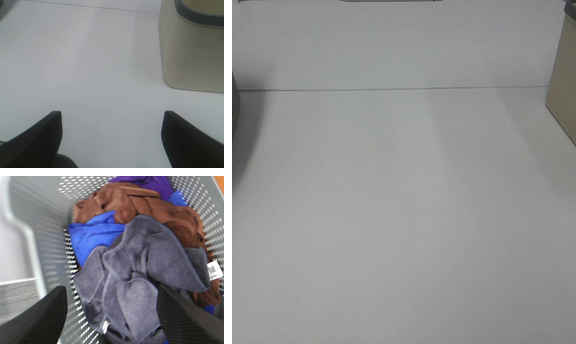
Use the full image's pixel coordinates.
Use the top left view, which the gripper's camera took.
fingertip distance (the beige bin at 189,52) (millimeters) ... 276
